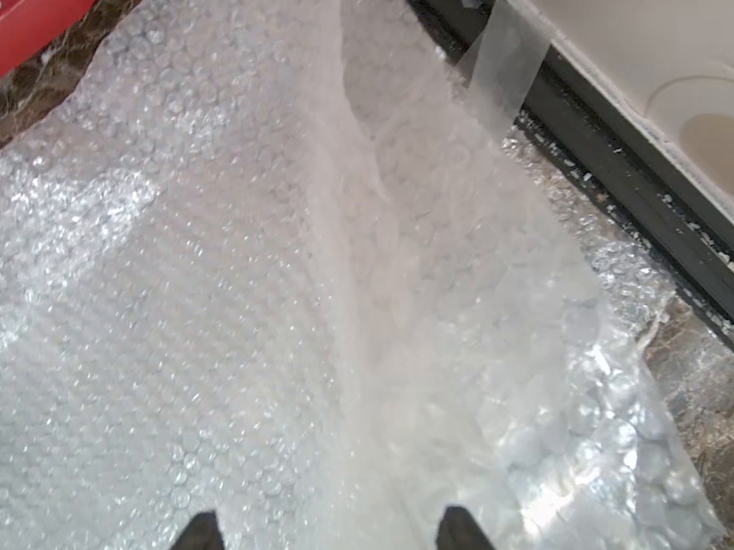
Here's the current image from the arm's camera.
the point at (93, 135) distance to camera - 0.277 metres
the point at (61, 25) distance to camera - 0.269 metres
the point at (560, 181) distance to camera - 0.260 metres
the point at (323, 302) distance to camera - 0.272 metres
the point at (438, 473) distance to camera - 0.262 metres
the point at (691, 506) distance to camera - 0.254 metres
